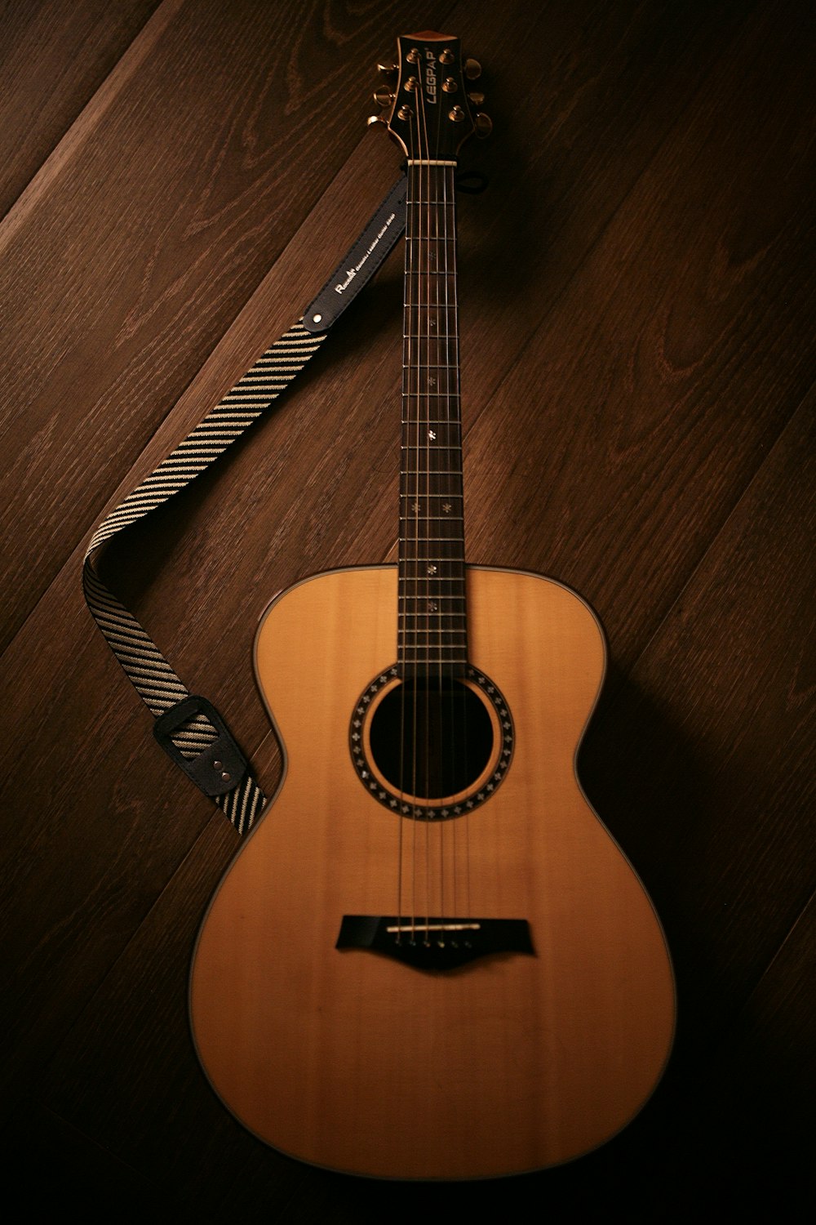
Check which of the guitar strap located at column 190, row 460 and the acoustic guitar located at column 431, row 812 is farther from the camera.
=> the guitar strap
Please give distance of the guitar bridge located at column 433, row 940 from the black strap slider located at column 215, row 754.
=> 29.8 cm
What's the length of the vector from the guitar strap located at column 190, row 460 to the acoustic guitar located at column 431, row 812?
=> 43.9 cm
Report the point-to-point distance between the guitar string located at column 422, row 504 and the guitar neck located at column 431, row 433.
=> 6.6 cm
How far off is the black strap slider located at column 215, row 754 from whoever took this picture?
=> 97.9 cm
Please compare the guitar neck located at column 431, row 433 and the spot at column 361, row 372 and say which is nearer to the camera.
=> the guitar neck located at column 431, row 433
